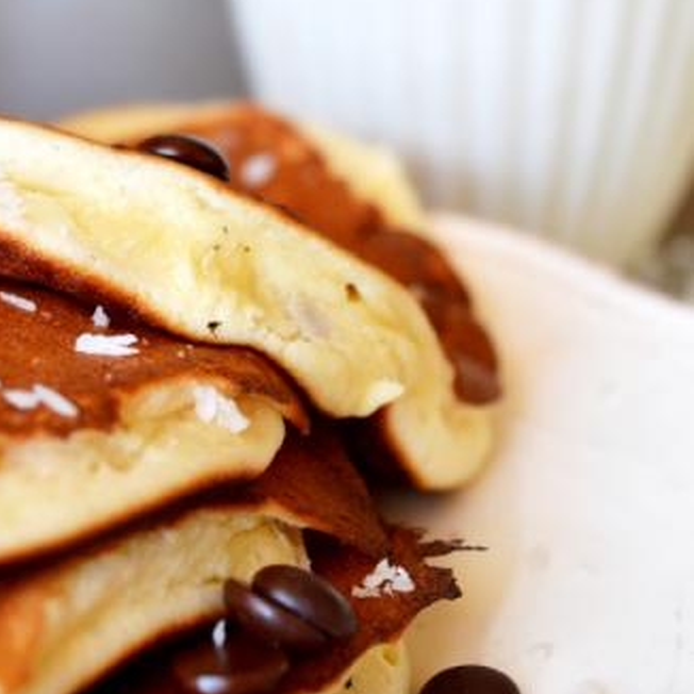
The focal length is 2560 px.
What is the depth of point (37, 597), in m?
0.209
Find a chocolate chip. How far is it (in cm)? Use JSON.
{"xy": [292, 607], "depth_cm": 22.1}
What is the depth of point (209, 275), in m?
0.237
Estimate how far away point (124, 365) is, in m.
0.229
